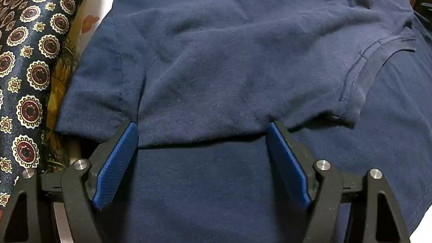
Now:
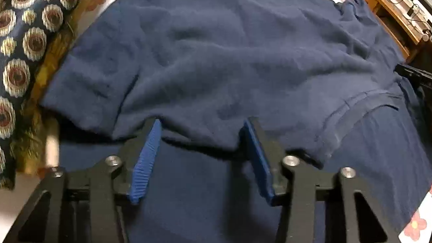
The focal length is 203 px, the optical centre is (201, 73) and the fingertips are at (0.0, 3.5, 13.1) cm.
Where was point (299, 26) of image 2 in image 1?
out of view
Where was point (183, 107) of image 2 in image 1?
[198, 99]
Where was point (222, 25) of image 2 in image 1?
[218, 9]
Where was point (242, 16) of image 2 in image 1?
out of view
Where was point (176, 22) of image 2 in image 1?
[172, 18]
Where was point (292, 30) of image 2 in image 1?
out of view
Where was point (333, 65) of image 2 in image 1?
[339, 21]
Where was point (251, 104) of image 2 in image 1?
[266, 79]
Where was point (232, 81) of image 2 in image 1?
[241, 61]
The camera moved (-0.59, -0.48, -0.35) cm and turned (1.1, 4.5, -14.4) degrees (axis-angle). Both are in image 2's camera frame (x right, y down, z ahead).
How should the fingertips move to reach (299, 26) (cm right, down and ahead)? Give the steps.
Match in image 1: out of view, so can't triangulate
Depth: about 19.4 cm
Right of the camera: about 10.4 cm
Down from the camera: about -5.0 cm
From the fingertips = (right, down, depth) - fingertips = (10.4, -5.0, 19.4) - (0.0, 3.5, 13.1) = (10.4, -8.5, 6.3) cm
Between the fingers? no
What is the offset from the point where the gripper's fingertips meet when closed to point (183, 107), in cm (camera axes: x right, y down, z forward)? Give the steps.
Match in image 1: (198, 99)
Lens distortion: small
Corrected for the turn = (198, 99) rotated by (-1.1, -4.5, 14.4) degrees = (175, 100)
Parallax in x = 175 - 183 = -8 px, too small to triangulate
Depth: about 12.9 cm
Right of the camera = (x - centre x) * depth / focal length = (183 - 201) * 12.9 / 203 = -1.1 cm
Down from the camera = (y - centre y) * depth / focal length = (107 - 73) * 12.9 / 203 = 2.2 cm
From the fingertips = (right, down, depth) - fingertips = (-1.1, 2.2, 12.9) - (0.0, 3.5, 13.1) = (-1.1, -1.3, -0.2) cm
Between the fingers? maybe
